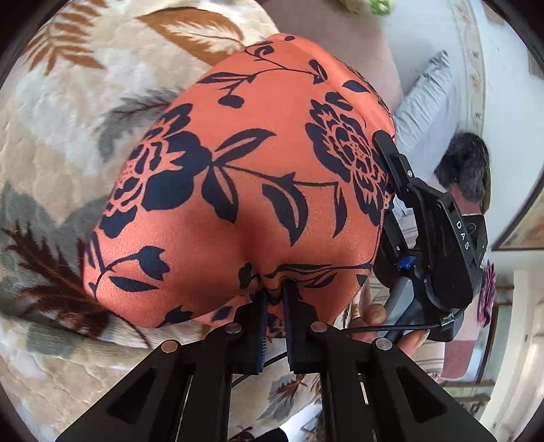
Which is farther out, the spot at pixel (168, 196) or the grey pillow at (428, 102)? grey pillow at (428, 102)
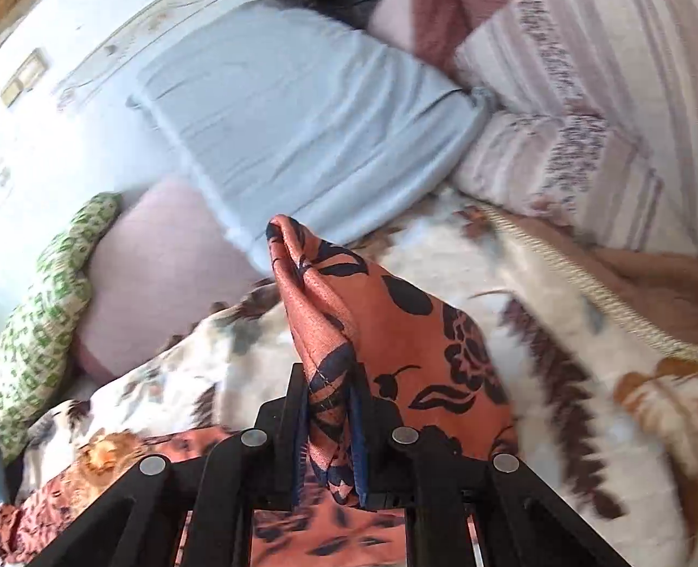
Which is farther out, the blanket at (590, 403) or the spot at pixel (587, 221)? spot at pixel (587, 221)
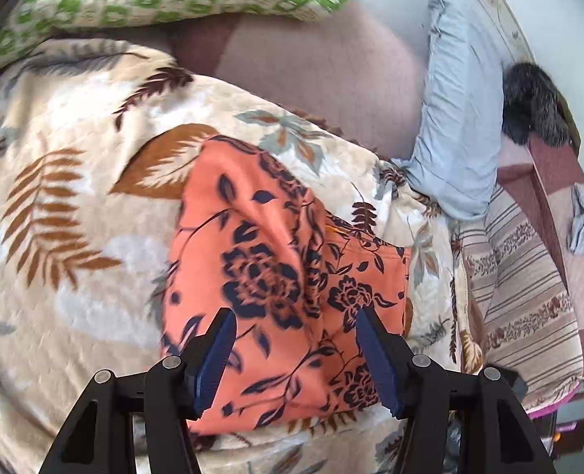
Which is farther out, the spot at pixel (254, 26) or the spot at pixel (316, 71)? spot at pixel (316, 71)
